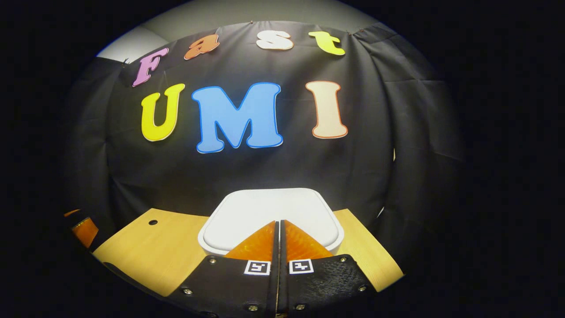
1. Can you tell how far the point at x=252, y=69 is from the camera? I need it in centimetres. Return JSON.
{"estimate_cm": 44.7}
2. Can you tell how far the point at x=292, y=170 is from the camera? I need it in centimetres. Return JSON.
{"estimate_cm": 55.4}
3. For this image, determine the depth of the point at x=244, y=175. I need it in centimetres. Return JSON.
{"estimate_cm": 54.1}
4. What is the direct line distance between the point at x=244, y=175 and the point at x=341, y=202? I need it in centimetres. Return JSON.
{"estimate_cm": 47.3}
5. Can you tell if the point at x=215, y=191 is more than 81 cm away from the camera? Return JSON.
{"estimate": false}
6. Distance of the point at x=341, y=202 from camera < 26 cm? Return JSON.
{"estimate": false}
